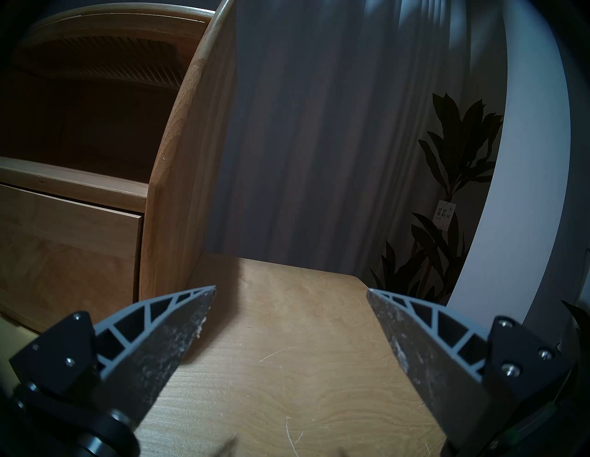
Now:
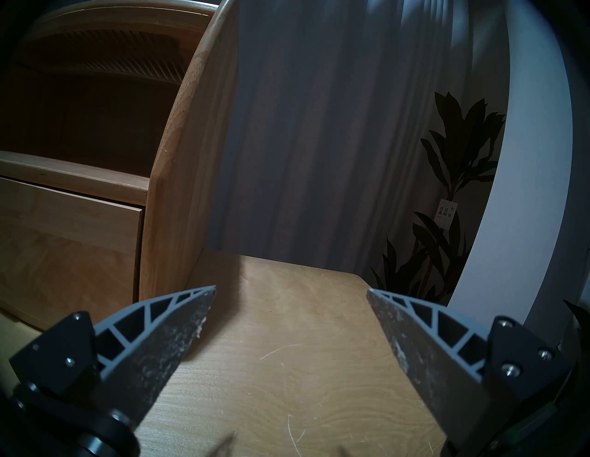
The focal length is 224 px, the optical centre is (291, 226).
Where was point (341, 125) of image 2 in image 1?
[340, 127]
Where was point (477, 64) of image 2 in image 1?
[474, 64]
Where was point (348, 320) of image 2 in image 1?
[347, 322]
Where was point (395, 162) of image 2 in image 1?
[393, 164]
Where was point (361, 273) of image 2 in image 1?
[360, 275]
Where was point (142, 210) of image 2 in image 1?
[141, 217]
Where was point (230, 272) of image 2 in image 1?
[229, 275]
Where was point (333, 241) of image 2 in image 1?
[332, 242]
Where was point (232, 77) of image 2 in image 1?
[229, 82]
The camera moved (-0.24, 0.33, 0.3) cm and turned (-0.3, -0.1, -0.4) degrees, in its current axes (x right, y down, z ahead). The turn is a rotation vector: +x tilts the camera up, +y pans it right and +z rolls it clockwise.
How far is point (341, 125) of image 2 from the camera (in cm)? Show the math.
In image 1: (340, 127)
Lens distortion: small
With the camera's turn undone = (340, 127) rotated by (0.3, 0.1, 0.4) degrees = (341, 126)
Shift in y = 126 - 125 = 1 px, too small to triangulate
Depth by eye ≈ 105.0 cm
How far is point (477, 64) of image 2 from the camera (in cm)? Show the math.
In image 1: (474, 64)
Lens distortion: too large to triangulate
Depth by eye ≈ 114.0 cm
